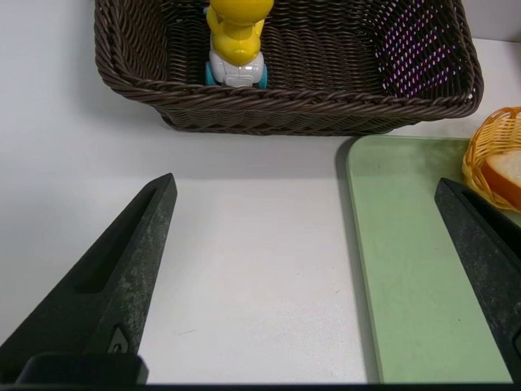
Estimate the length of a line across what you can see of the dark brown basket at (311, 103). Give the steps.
True size ~ 29.4 cm
Edges: (97, 68), (480, 68)
Size in the image = 480 - 97 = 383 px
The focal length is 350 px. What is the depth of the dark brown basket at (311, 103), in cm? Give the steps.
Distance = focal length * true size / size in the image = 350 * 29.4 / 383 = 26.9 cm
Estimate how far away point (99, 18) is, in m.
0.24
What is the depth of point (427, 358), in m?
0.29
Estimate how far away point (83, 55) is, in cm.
34.8
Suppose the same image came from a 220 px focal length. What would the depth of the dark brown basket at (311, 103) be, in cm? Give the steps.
Distance = focal length * true size / size in the image = 220 * 29.4 / 383 = 16.9 cm
